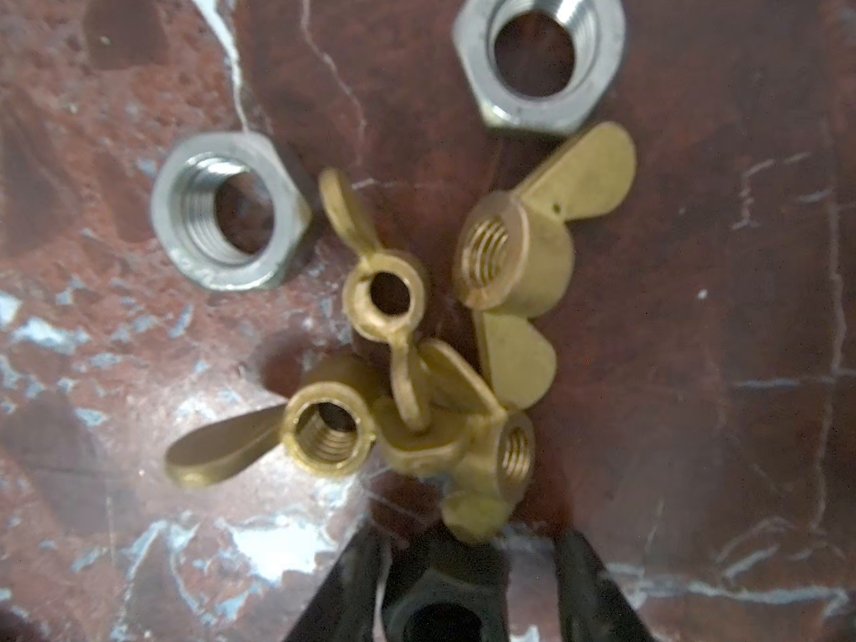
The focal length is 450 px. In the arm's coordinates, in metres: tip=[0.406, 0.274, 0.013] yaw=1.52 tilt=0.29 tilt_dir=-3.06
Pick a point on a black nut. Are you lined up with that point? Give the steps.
Black nut: pixel (447, 625)
Going straight down, the gripper lands at: (457, 553)
Error right in the picture ~ -0.001 m
Error up in the picture ~ -0.011 m
Picture right, in the arm's axes = (cos(yaw), sin(yaw)) = (cos(1.52), sin(1.52)) = (0.051, 0.999)
Picture up, in the arm's axes = (-sin(yaw), cos(yaw)) = (-0.999, 0.051)
Move = error right * picture right + error up * picture up = -0.001 * (0.051, 0.999) + (-0.011) * (-0.999, 0.051) = (0.011, -0.002) m
New position = tip + move = (0.406, 0.274) + (0.011, -0.002) = (0.417, 0.272) m
Distance to move = sqrt(0.011**2 + (-0.002)**2) = 0.011 m
Lined up (within 0.02 m)? 0.011 < 0.02, so yes
